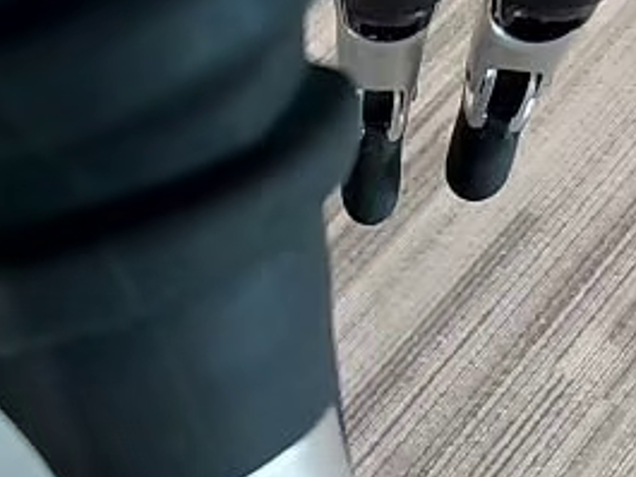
Q: Along the viewing direction, how far away is pixel (601,89)? I need it in cm. Digits only.
A: 77.2
Q: Has pixel (591,456) got more than 20 centimetres of space between it and the camera?
A: Yes.
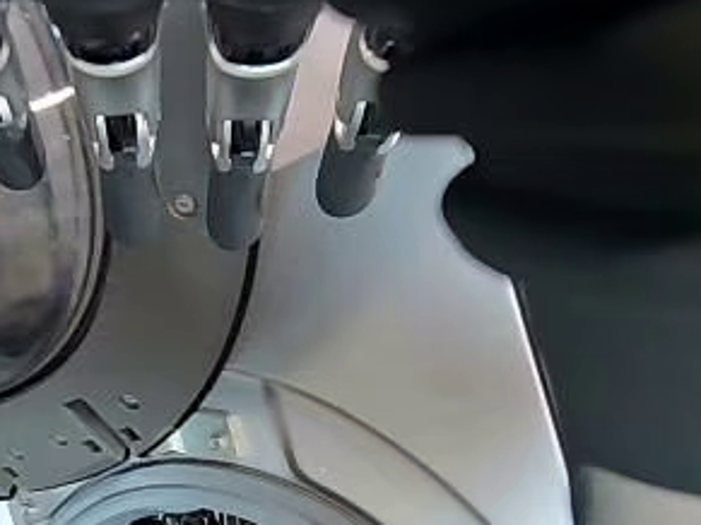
Q: Along the viewing direction, how far away is pixel (51,162)? I need it in cm. Digits only.
A: 28.0
Q: Has pixel (326,384) got more than 82 centimetres of space between it and the camera?
A: No.
